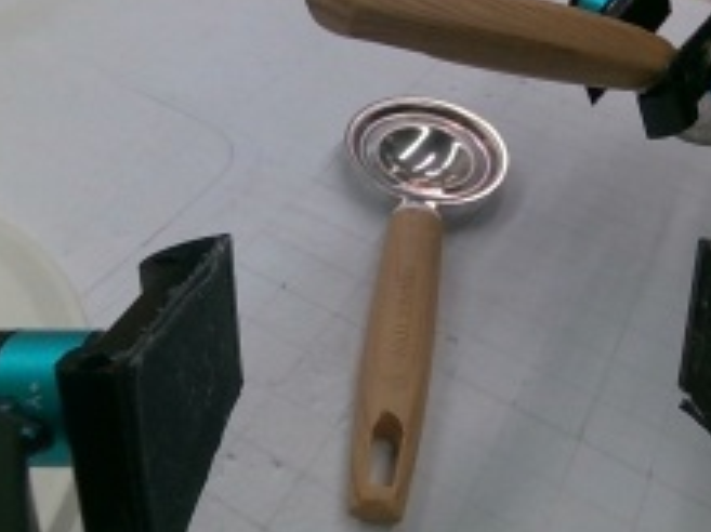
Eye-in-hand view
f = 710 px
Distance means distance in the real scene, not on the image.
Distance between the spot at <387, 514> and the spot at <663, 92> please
14.1 cm.
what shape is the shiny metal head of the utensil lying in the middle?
round, like a shallow bowl
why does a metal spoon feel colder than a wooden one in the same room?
metal conducts heat away from your hand faster
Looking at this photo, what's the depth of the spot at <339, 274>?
27.3 cm.
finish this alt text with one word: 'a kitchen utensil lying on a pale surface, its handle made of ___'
wood
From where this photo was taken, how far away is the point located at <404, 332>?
23.4 cm.
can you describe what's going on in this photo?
a utensil with a shiny metal head and a wooden handle is lying on a light grey surface with faint grid lines. black gripper fingers show at the left and right edges, with a teal part on the left one. at the top right, another wooden handle is next to some black and teal gripper parts.
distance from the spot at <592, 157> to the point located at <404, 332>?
16.7 cm.
